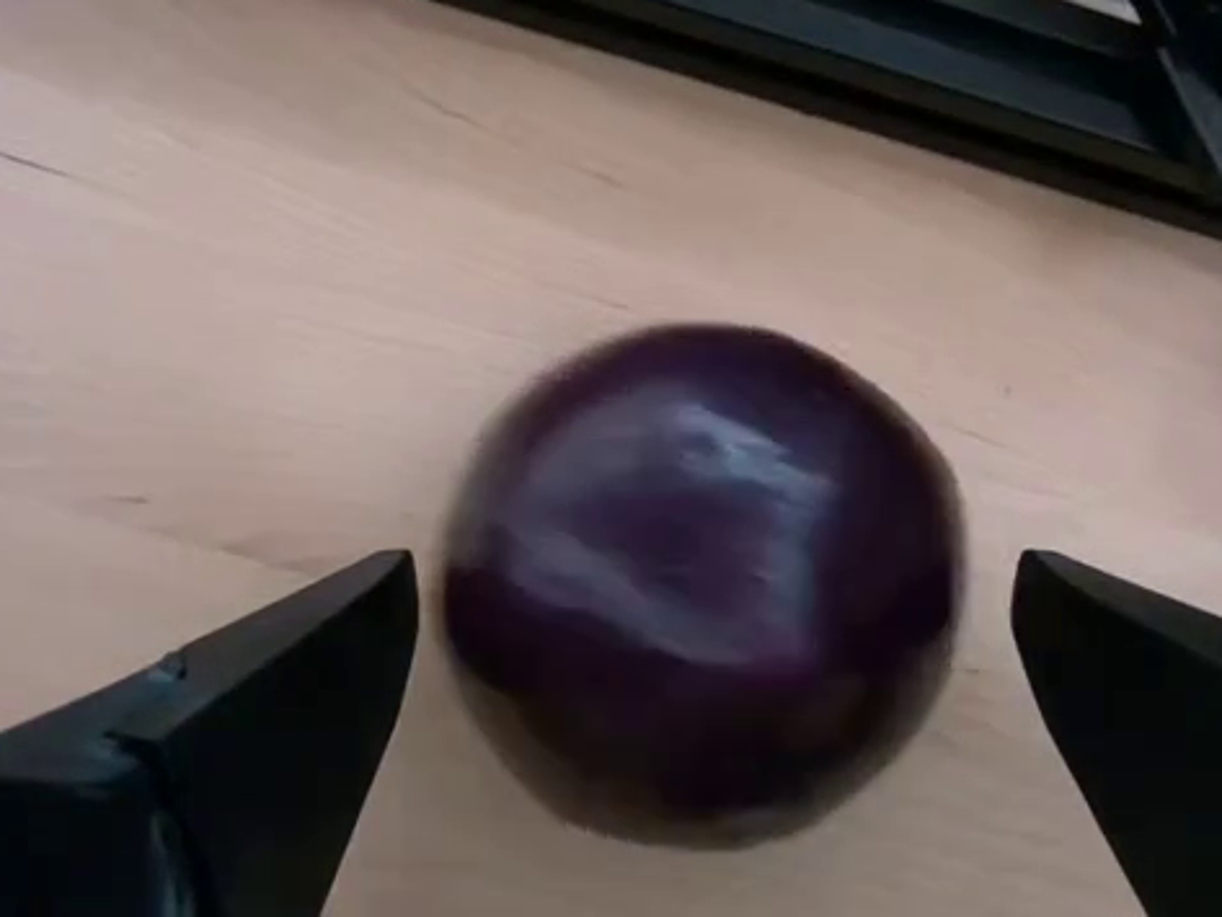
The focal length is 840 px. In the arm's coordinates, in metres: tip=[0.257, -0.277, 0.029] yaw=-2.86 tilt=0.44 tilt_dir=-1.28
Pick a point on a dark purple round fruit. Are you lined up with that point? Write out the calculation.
Dark purple round fruit: at (701, 569)
Spot straight below the gripper: (727, 595)
Error right in the image ≈ -0.005 m
Error up in the image ≈ 0.005 m
Image right, in the arm's axes = (cos(yaw), sin(yaw)) = (cos(-2.86), sin(-2.86)) = (-0.961, -0.278)
Image up, in the arm's axes = (-sin(yaw), cos(yaw)) = (0.278, -0.961)
Move = error right · image right + error up · image up = -0.005 · (-0.961, -0.278) + 0.005 · (0.278, -0.961) = (0.006, -0.003) m
Target = tip + move = (0.257, -0.277) + (0.006, -0.003) = (0.263, -0.280) m
Length of the move = √(0.006² + (-0.003)²) = 0.007 m
Lined up (within 0.02 m)? 0.007 < 0.02, so yes
